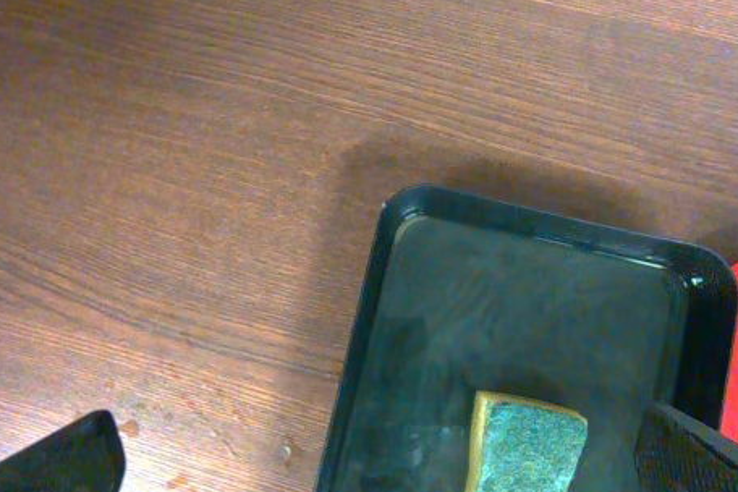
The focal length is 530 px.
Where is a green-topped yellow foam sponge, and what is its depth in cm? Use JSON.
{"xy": [528, 439], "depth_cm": 26.8}
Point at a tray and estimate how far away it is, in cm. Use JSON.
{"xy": [534, 305], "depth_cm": 30.6}
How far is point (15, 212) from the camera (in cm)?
32.9
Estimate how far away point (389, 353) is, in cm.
30.4
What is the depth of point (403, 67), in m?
0.34
